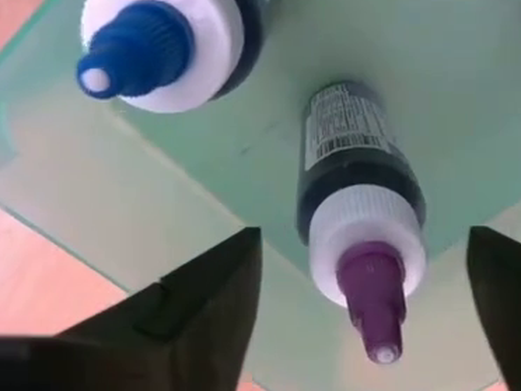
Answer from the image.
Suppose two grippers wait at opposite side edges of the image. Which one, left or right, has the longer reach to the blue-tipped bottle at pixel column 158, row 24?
right
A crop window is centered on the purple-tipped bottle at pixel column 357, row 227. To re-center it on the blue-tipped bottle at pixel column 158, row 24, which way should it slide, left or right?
left
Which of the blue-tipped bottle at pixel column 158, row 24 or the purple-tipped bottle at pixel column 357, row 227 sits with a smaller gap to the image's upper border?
the blue-tipped bottle
